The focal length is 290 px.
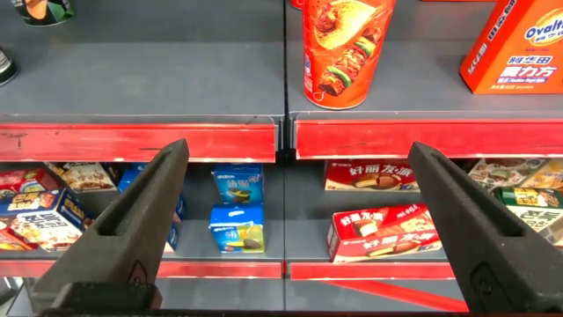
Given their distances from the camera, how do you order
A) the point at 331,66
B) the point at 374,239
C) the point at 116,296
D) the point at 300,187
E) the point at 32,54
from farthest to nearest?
the point at 300,187
the point at 374,239
the point at 32,54
the point at 331,66
the point at 116,296

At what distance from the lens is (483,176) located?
51.7cm

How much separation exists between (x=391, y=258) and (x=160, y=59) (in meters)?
0.507

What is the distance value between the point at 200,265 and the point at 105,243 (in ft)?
1.699

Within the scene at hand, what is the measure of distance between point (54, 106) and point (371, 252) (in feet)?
1.671

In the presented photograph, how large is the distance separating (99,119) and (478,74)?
37.8 centimetres

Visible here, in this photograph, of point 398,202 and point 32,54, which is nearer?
point 32,54

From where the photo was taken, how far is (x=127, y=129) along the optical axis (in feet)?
0.935

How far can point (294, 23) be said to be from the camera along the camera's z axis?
15.17 inches

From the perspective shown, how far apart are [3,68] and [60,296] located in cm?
38.4

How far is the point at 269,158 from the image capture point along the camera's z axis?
28.6 cm

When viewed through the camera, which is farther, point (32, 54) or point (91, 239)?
point (32, 54)

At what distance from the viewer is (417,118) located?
281mm

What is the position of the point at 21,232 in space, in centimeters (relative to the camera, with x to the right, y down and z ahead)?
(-46.8, 13.3, 50.9)

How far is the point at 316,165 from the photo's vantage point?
67.7 cm

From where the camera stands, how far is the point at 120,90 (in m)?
0.309

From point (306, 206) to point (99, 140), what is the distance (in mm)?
418

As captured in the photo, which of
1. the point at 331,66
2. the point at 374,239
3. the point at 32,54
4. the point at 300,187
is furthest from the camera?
the point at 300,187

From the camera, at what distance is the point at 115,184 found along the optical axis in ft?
2.054

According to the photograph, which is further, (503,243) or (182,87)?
(182,87)

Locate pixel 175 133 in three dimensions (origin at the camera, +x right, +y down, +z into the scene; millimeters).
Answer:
(-105, -25, 283)

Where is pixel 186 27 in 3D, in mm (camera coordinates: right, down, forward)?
(-130, -177, 386)

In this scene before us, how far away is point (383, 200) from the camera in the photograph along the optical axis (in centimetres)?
61.2
